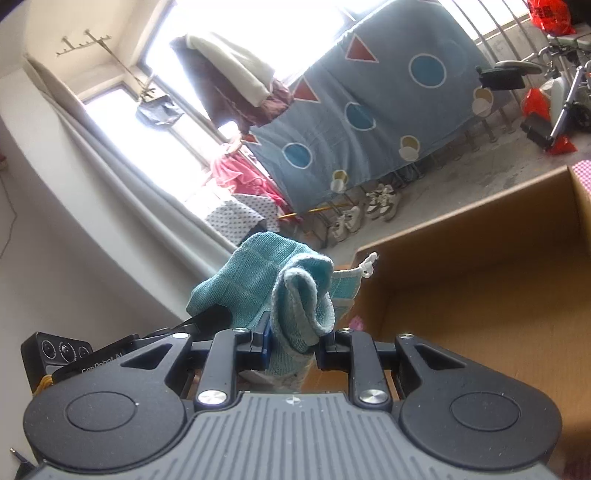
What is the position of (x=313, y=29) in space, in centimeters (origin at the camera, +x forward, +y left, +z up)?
(135.2, -11.9, 143.9)

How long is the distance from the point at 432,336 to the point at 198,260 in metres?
0.996

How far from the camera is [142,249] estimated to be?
3.509 ft

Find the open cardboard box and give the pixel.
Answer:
(480,266)

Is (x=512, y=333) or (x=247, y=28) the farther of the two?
(x=247, y=28)

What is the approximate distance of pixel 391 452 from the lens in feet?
0.151

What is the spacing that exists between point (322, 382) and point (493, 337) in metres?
0.219

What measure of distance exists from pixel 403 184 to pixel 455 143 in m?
0.464

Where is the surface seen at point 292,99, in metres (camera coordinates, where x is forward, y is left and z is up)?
(1.416, 0.017, 0.880)

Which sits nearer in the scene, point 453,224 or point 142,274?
point 453,224

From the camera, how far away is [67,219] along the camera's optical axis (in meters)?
0.906

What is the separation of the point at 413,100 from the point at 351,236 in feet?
3.213

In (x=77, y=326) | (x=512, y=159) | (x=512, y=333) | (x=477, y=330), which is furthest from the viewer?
(x=77, y=326)

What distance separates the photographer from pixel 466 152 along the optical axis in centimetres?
139.7

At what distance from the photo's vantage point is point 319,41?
140.2 centimetres

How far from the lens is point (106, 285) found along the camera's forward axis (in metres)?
1.258

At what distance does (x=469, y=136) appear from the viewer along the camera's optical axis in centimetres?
132.6

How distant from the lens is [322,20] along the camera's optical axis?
1291 mm
